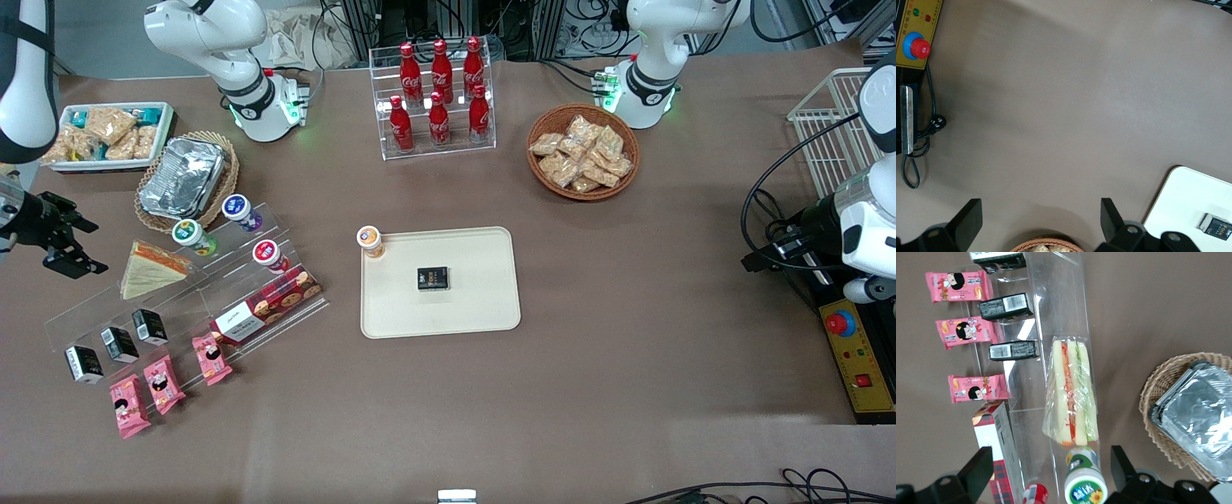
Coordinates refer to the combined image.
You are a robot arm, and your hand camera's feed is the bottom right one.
[request] My fingers vs the sandwich seen at (1072, 394): how far apart, left to right, in centimeters?
[reply] right 1.6cm
[request] Robot, how far are your fingertips from the yoghurt bottles seen at (1085, 483), in centimeters?
[reply] 13.1cm
[request] how far till the fingertips are even with the sandwich seen at (1072, 394)
(in centimeters)
[reply] 9.4cm
[request] Please tell me how far I should go up or down in the end effector's frame to center on the sandwich seen at (1072, 394). (in centimeters)
[reply] up 2.3cm
